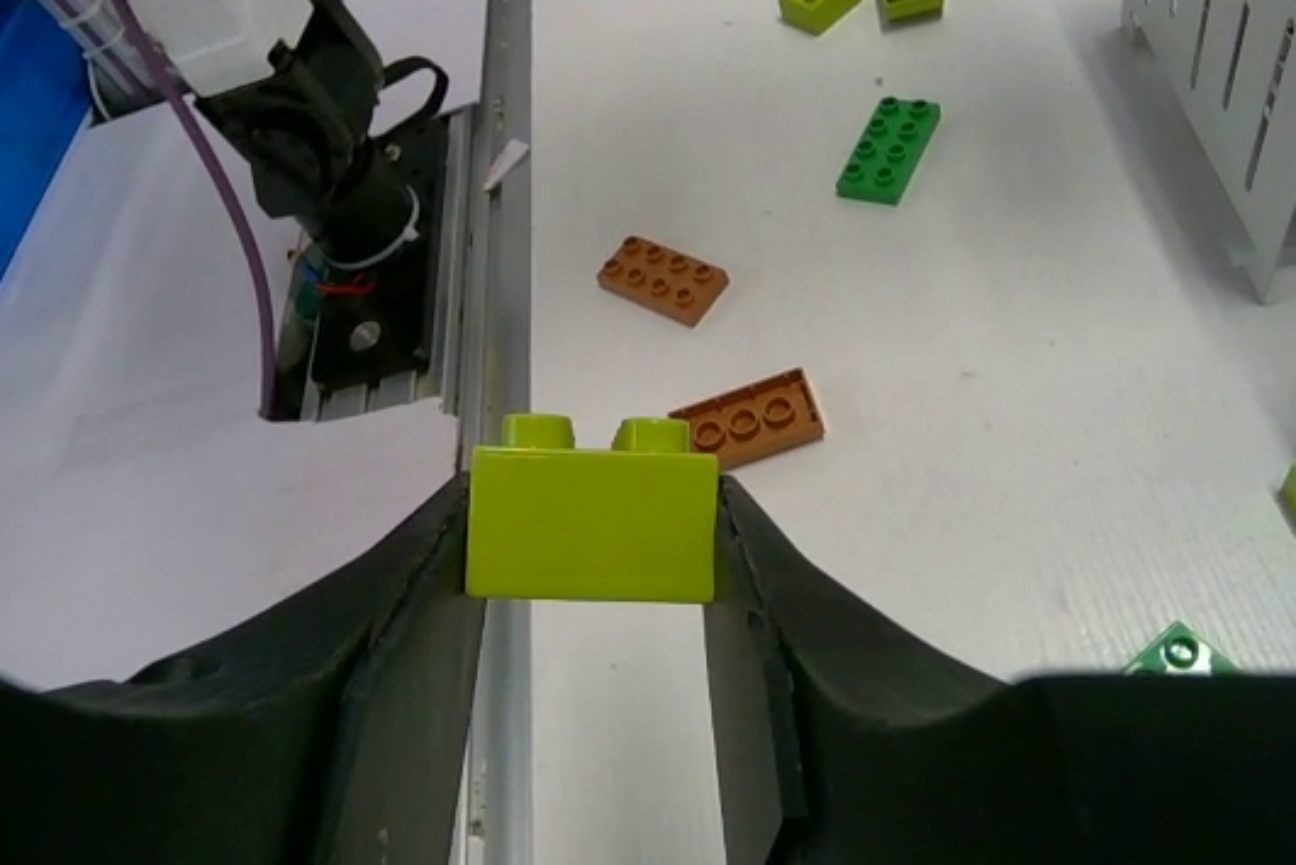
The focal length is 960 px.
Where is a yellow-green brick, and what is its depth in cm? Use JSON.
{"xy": [595, 527], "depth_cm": 12.3}
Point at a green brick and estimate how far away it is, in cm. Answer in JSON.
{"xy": [892, 149], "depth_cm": 47.7}
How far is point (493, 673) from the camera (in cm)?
40.3
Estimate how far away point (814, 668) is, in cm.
7.6
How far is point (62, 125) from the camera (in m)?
0.797
